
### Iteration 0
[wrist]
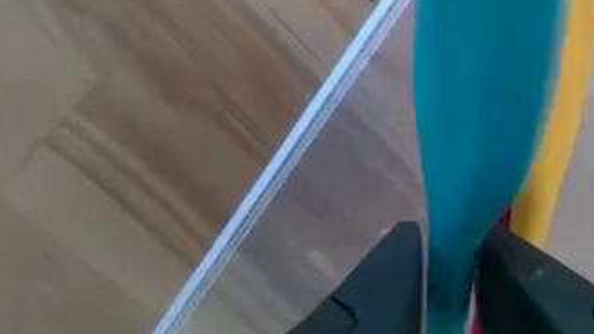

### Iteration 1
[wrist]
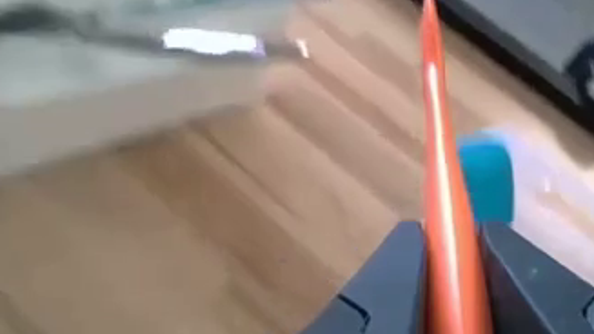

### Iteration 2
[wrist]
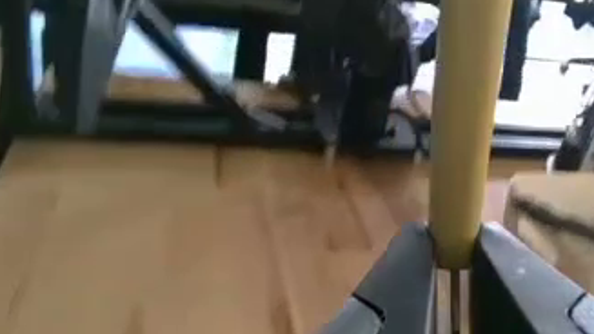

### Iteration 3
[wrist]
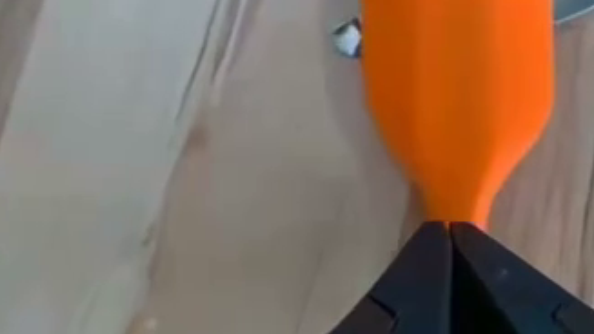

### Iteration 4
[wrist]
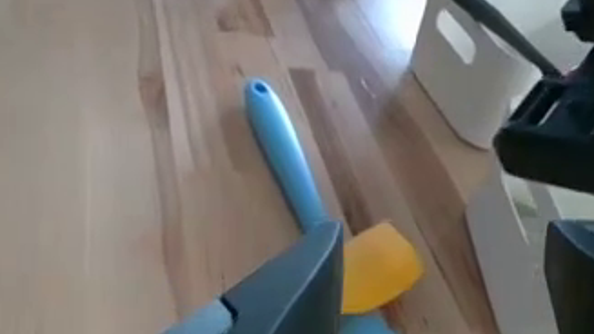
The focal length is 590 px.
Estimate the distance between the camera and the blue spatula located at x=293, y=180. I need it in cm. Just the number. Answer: 33.4
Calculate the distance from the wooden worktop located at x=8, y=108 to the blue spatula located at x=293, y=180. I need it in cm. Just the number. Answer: 15.5
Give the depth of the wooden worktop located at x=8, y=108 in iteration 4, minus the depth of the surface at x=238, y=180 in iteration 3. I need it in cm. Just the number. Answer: 20.9
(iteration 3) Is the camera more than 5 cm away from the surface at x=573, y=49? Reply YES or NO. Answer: YES
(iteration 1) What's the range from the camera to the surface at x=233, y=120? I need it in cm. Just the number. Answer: 36.5
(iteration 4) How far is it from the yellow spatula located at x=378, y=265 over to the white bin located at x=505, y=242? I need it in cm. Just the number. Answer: 7.0
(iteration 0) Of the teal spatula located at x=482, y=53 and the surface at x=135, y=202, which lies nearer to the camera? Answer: teal spatula located at x=482, y=53
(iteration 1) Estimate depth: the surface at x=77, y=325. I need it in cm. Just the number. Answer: 27.8
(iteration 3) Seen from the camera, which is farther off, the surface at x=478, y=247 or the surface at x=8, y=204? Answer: surface at x=8, y=204
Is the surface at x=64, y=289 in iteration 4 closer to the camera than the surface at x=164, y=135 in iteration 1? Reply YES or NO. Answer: YES
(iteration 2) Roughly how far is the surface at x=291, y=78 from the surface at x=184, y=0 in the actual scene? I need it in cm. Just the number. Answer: 24.8
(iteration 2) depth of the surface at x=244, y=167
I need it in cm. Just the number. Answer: 62.4
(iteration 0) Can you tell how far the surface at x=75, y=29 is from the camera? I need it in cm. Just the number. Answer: 15.5
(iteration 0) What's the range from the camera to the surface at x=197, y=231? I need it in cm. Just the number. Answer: 16.5
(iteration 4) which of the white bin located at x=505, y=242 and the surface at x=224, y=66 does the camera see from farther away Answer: surface at x=224, y=66
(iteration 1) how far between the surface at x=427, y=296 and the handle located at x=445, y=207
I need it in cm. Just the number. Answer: 1.9
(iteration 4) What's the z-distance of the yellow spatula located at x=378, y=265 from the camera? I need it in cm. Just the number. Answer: 28.9
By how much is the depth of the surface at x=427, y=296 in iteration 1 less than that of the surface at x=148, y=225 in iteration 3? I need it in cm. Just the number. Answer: 4.6
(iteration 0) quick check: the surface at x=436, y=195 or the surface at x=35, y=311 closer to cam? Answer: surface at x=436, y=195
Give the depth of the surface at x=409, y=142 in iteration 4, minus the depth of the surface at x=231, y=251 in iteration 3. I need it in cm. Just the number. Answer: 27.9
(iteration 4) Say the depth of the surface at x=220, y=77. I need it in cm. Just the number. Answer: 41.0
